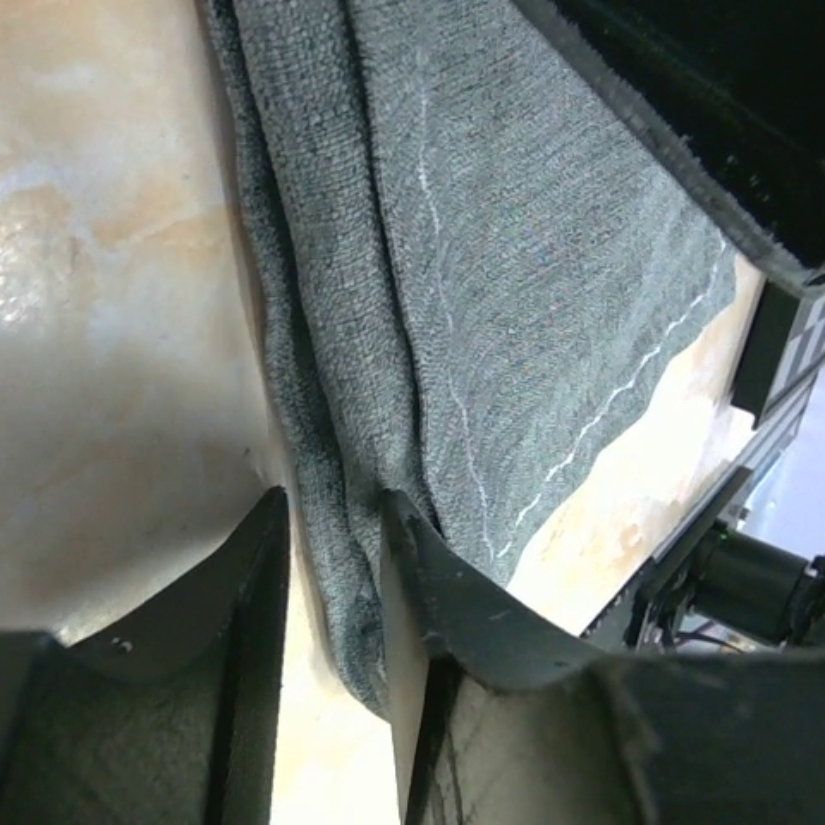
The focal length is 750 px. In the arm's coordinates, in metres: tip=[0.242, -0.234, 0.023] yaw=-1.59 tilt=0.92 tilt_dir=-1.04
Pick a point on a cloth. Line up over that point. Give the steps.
Cloth: pixel (497, 265)
Going straight down, the gripper lands at: (312, 497)
Error right in the picture ≈ 0.059 m
Error up in the picture ≈ 0.038 m
Picture right, in the arm's axes = (cos(yaw), sin(yaw)) = (cos(-1.59), sin(-1.59)) = (-0.019, -1.000)
Picture up, in the arm's axes = (-sin(yaw), cos(yaw)) = (1.000, -0.019)
Move = error right · picture right + error up · picture up = 0.059 · (-0.019, -1.000) + 0.038 · (1.000, -0.019) = (0.037, -0.060) m
Target = tip + move = (0.242, -0.234) + (0.037, -0.060) = (0.279, -0.294) m
Distance to move = √(0.037² + (-0.060)²) = 0.070 m
Lined up before moving (within 0.02 m)? 0.070 ≥ 0.02, so no
